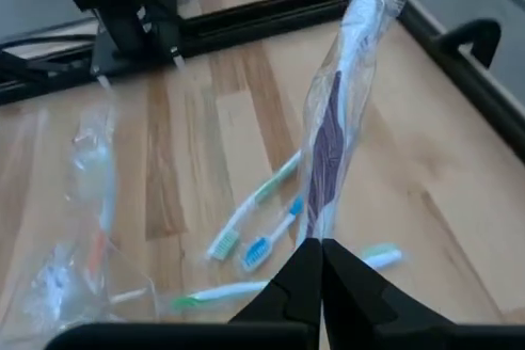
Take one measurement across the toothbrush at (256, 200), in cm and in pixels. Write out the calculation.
Actual size ≈ 12.2 cm
Opposite edges: (212, 258), (289, 159)
Size in pixels = √((289 − 212)² + (258 − 159)²) = 125 px
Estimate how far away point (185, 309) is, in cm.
27.5
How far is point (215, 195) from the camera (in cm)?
33.8
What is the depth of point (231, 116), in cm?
40.2
